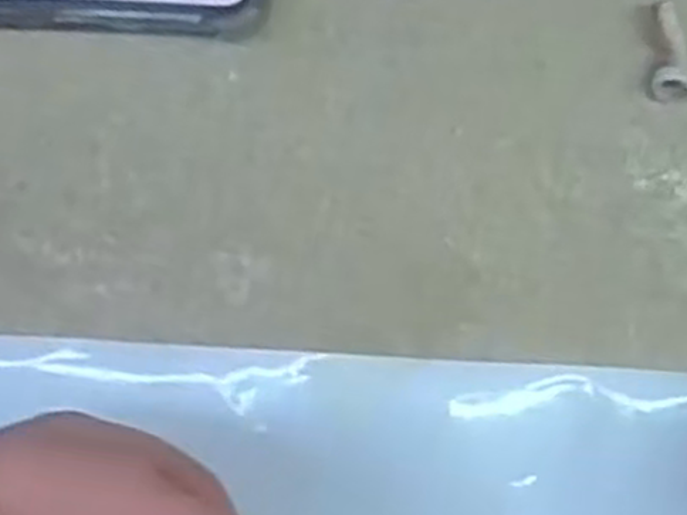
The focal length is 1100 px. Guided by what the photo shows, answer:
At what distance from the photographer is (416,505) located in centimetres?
25.2

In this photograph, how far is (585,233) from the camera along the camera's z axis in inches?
9.94

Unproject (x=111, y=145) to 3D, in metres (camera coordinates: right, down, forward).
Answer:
(-0.051, -0.025, 0.254)

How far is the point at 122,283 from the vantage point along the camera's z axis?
255 mm

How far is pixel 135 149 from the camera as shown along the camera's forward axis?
254 mm

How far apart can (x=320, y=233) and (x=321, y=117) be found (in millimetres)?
27

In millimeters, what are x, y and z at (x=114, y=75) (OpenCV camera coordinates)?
(-50, -41, 254)

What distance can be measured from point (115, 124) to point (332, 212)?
0.052 meters

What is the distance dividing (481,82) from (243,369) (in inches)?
3.34

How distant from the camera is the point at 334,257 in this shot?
25.3 centimetres

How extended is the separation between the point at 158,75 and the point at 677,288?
0.424 feet

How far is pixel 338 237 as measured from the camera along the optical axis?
253 millimetres

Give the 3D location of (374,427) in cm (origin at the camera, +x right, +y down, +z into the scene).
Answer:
(0.7, 3.8, 25.2)

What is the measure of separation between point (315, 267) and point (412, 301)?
0.076ft

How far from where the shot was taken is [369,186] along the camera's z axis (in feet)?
0.830

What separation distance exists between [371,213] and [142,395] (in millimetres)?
63

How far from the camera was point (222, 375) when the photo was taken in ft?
0.828

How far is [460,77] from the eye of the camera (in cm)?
25.3
